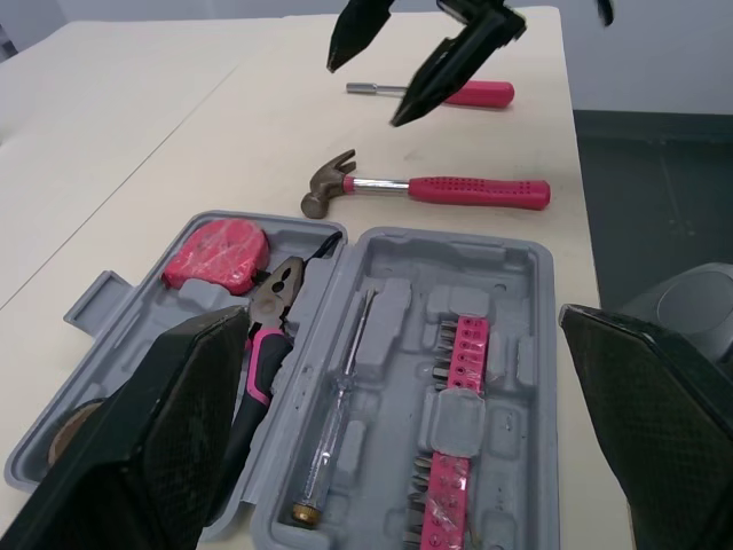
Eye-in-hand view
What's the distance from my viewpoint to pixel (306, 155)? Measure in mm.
395 millimeters
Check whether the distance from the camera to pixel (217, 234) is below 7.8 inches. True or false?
False
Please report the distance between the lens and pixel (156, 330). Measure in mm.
267 millimeters
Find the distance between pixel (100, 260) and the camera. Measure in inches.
12.7 inches
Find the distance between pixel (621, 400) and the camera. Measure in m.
0.079 meters
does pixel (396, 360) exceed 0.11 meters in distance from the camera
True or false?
True
